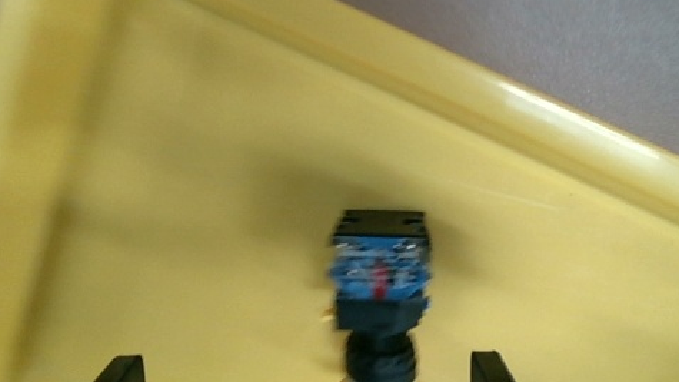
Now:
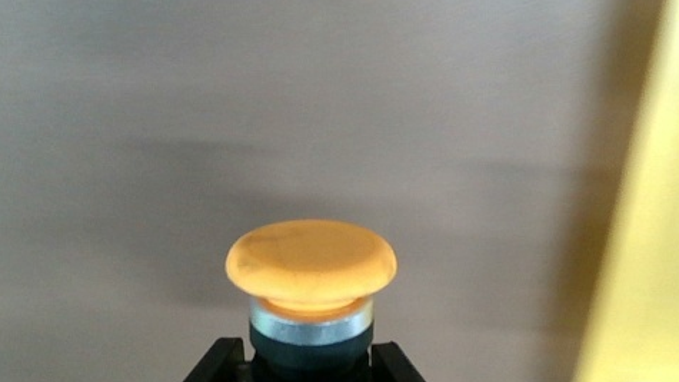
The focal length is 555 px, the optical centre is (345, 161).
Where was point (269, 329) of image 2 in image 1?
moved
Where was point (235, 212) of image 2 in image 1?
out of view
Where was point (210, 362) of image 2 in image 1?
on the gripper
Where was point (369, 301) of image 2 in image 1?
moved
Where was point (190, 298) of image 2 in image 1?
out of view
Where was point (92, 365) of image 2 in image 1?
out of view
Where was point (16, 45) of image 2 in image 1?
out of view
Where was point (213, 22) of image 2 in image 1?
out of view
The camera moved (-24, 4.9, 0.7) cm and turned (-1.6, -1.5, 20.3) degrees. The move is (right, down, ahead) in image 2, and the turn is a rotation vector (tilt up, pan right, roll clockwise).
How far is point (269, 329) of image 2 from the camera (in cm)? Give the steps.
Same point in image 1: it moved, so can't triangulate
Estimated depth ≈ 12.4 cm
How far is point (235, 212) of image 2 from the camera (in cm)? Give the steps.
Same point in image 1: out of view, so can't triangulate
Estimated depth ≈ 25.1 cm
